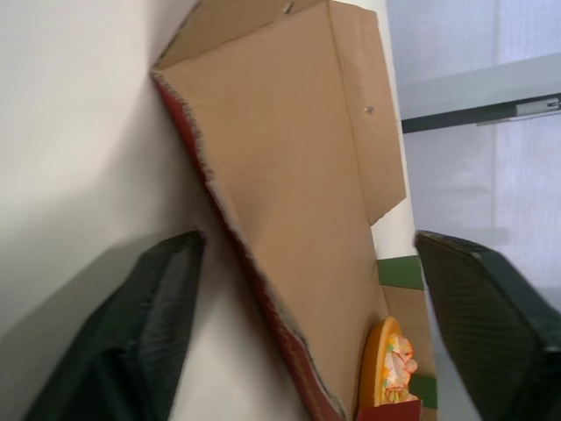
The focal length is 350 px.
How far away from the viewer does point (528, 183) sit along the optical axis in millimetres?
869

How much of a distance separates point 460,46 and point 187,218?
90.1cm

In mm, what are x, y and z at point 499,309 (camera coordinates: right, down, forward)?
(42, 19, 66)

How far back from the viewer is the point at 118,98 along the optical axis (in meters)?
0.09

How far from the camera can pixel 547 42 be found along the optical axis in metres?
0.74

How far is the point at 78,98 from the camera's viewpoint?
76 mm

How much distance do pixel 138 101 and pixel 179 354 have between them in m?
0.06

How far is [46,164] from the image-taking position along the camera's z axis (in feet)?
0.23

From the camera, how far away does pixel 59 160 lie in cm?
7.2

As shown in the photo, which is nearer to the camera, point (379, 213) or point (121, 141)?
point (121, 141)

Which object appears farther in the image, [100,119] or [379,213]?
[379,213]

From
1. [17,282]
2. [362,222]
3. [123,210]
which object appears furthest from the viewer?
[362,222]

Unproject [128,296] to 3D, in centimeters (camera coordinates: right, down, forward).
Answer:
(-3.0, 1.6, 6.7)

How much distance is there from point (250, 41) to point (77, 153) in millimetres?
85

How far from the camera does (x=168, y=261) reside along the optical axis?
7.7 centimetres

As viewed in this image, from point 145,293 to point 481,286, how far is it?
0.07m

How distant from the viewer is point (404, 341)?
32.9cm

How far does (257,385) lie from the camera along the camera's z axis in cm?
12.8

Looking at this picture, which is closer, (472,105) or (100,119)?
(100,119)

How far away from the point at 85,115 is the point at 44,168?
1.6cm

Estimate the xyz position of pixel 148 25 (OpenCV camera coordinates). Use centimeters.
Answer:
(-3.6, -5.1, 9.3)

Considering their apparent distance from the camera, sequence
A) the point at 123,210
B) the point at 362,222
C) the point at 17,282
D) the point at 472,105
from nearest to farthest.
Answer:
1. the point at 17,282
2. the point at 123,210
3. the point at 362,222
4. the point at 472,105

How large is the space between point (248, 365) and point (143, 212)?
0.225 feet
